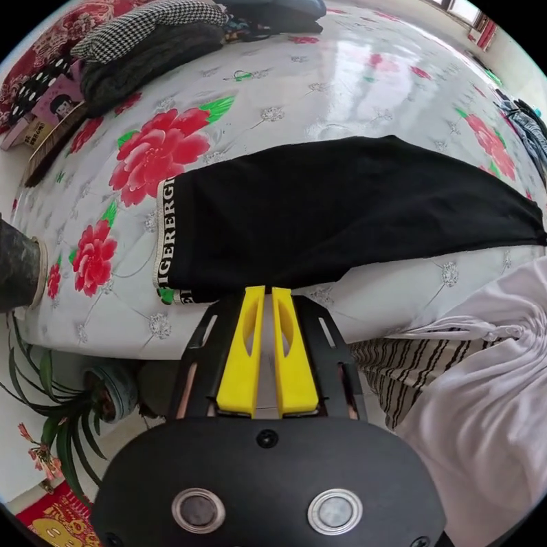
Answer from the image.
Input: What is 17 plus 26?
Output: 17 plus 26 is 43.
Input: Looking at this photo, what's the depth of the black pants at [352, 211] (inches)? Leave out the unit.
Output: 9
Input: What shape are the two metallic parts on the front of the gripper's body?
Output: They are round.
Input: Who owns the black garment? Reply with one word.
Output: Unknown
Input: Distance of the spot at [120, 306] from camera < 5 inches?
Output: no
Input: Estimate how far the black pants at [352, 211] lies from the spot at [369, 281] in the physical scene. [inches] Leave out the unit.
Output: 4
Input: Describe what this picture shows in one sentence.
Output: A gripper with yellow fingers is in front of a folded black garment lying on a pale, flower-patterned surface, with piled fabrics and a potted plant nearby.
